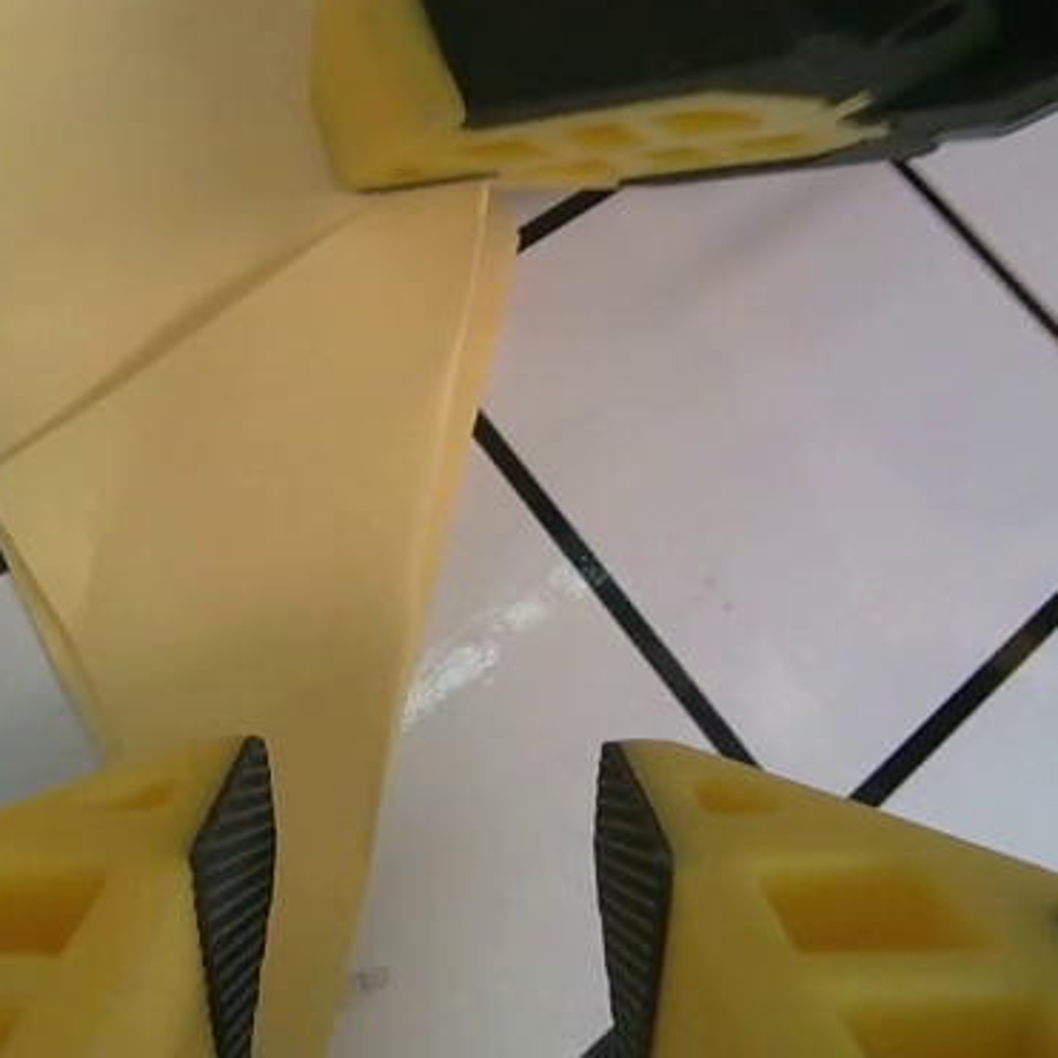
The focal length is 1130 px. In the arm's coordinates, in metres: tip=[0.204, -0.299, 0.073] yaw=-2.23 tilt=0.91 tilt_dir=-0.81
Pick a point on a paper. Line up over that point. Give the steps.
Paper: at (201, 360)
Going straight down, the gripper lands at: (343, 831)
Error right in the image: about -0.024 m
Error up in the image: about 0.067 m
Image right, in the arm's axes = (cos(yaw), sin(yaw)) = (cos(-2.23), sin(-2.23)) = (-0.612, -0.790)
Image up, in the arm's axes = (-sin(yaw), cos(yaw)) = (0.790, -0.612)
Move = error right * image right + error up * image up = -0.024 * (-0.612, -0.790) + 0.067 * (0.790, -0.612) = (0.068, -0.022) m
Target = tip + move = (0.204, -0.299) + (0.068, -0.022) = (0.272, -0.321) m
Distance to move = sqrt(0.068^2 + (-0.022)^2) = 0.071 m
Lined up before moving (within 0.02 m)? 0.071 >= 0.02, so no
